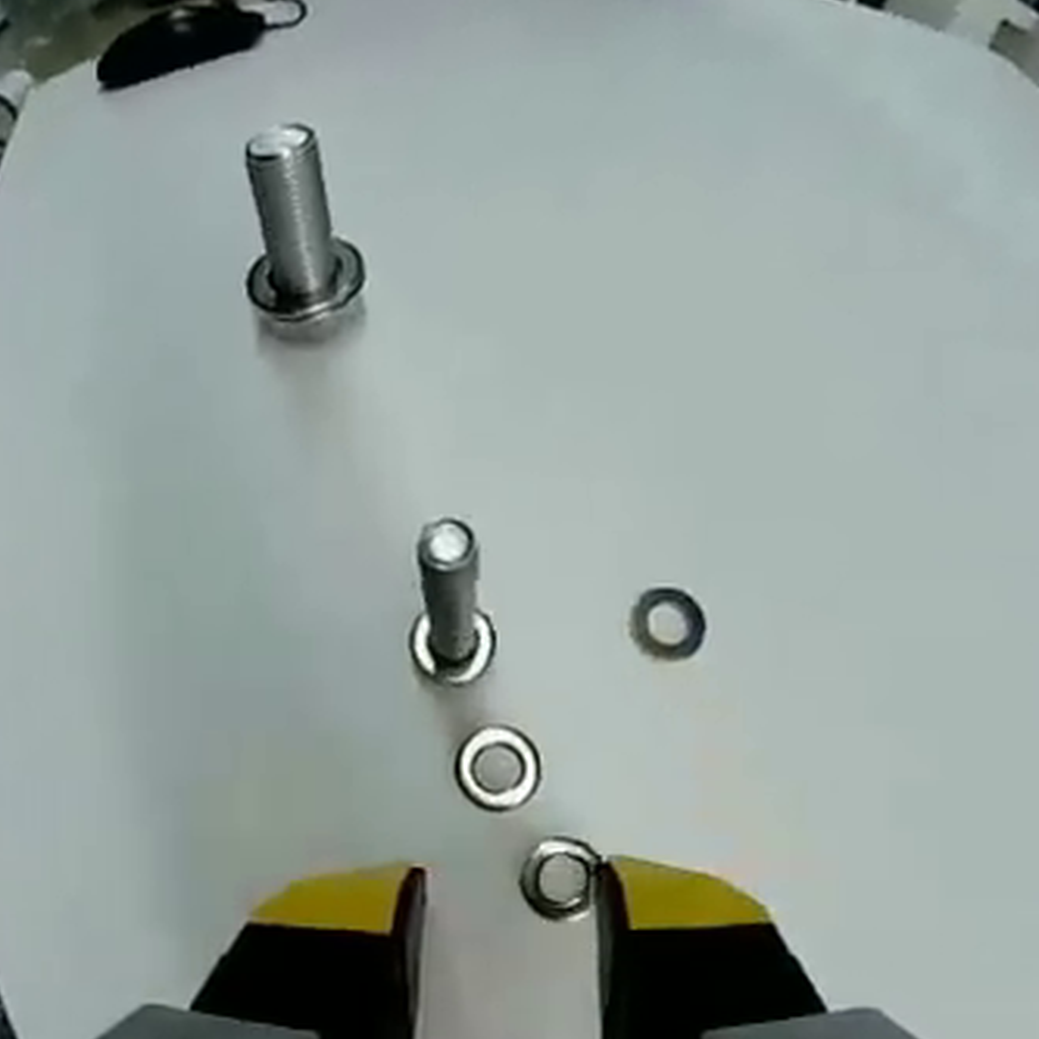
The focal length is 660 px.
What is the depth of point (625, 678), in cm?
15.6
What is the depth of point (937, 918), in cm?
13.1
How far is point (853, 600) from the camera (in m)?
0.165
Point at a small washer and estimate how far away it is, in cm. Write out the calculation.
Position in the image: (497, 737)
Endpoints: (457, 769), (538, 769)
Size in pixels = 538 − 457 = 81 px
Actual size ≈ 1.8 cm
Depth = focal length × actual size ÷ size in pixels = 660 × 1.8 ÷ 81 = 14.7 cm
